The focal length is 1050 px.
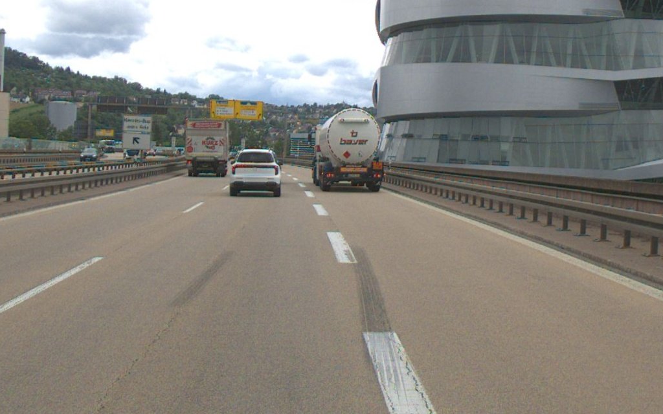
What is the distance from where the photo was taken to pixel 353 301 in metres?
11.2

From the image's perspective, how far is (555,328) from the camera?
968 cm

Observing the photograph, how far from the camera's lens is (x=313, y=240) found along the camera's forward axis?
62.3ft

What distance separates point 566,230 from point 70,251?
10.1 m

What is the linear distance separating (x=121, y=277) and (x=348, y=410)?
7.05 metres

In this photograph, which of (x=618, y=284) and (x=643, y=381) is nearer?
(x=643, y=381)

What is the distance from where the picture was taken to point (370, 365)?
7865mm

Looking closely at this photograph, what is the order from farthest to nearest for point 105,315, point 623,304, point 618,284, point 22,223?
point 22,223
point 618,284
point 623,304
point 105,315

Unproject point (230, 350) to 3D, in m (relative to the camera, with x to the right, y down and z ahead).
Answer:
(-0.81, 1.09, 8.43)

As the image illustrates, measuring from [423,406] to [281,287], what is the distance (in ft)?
19.3

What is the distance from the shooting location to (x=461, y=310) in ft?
35.3

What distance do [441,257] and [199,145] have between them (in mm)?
50227

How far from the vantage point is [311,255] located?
16328 mm

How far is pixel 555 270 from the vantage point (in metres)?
14.6

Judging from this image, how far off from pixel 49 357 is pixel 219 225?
14.7 metres

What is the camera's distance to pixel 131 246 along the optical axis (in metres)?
17.0

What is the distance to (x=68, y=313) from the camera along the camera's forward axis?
33.3ft

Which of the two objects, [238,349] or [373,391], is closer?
[373,391]

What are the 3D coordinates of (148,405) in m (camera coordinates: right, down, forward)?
(-1.14, 1.17, 6.54)

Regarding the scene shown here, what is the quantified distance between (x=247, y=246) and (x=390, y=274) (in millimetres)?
4267

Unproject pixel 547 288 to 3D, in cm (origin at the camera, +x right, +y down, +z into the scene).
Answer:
(258, 93, 1261)

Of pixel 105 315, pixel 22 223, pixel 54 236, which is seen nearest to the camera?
pixel 105 315
